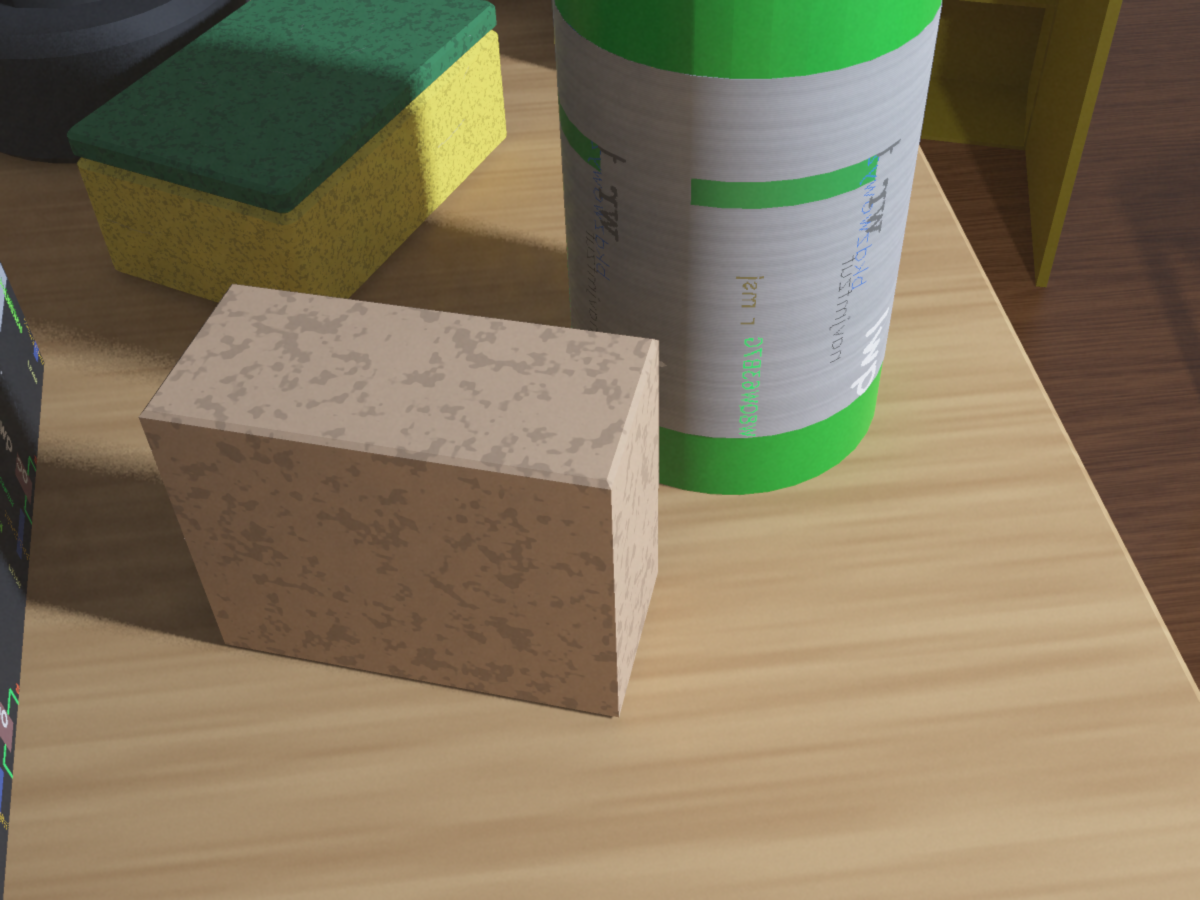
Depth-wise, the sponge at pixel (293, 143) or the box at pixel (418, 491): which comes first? The box
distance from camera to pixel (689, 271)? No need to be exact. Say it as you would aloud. Two hundred ten millimetres
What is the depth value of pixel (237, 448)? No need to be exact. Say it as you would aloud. One hundred eighty-five millimetres
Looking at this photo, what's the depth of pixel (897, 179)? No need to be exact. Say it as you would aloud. Two hundred ten millimetres
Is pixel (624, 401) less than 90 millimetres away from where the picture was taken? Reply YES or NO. NO
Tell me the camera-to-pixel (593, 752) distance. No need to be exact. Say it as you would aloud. Two hundred six millimetres
